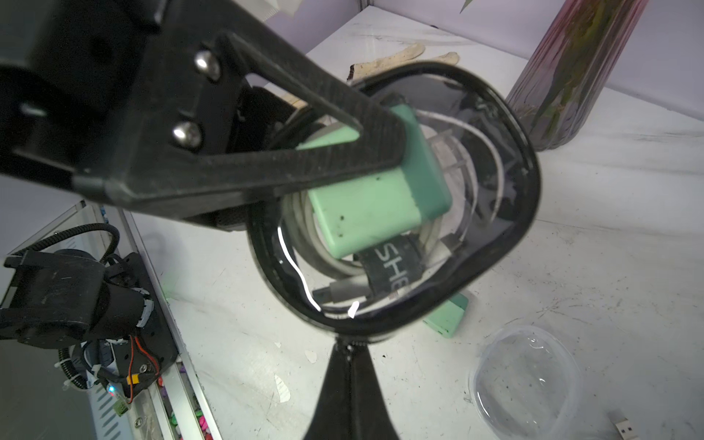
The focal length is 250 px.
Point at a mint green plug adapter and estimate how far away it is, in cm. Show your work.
Location: (367, 208)
Opposite edges: (314, 210), (433, 153)
Size in the image = √((433 − 314)² + (210 − 153)²) = 132 px
Real size ≈ 4.5 cm
Depth = focal length × real size ÷ size in the image = 250 × 4.5 ÷ 132 = 8.5 cm
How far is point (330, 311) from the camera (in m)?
0.082
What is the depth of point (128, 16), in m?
0.067
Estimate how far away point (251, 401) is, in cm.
29.1
